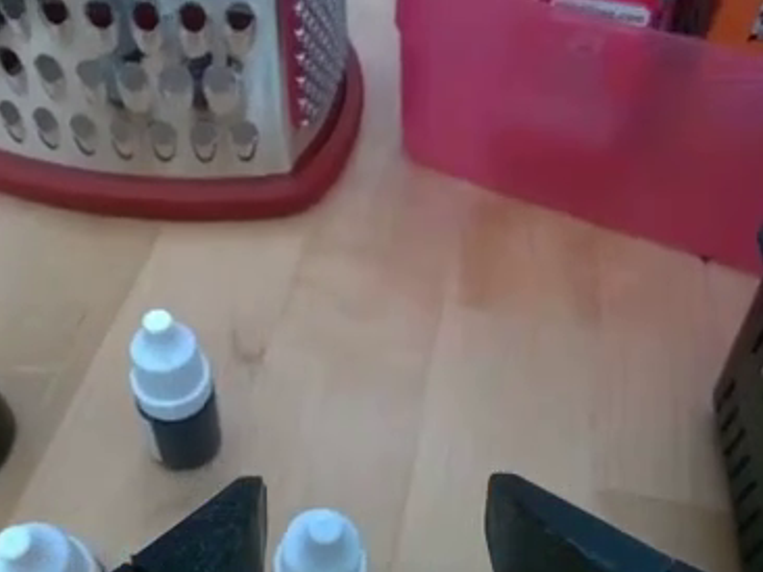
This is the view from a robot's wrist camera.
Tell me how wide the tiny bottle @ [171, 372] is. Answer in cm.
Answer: 1.7 centimeters
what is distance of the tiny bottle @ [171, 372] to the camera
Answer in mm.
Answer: 143 millimeters
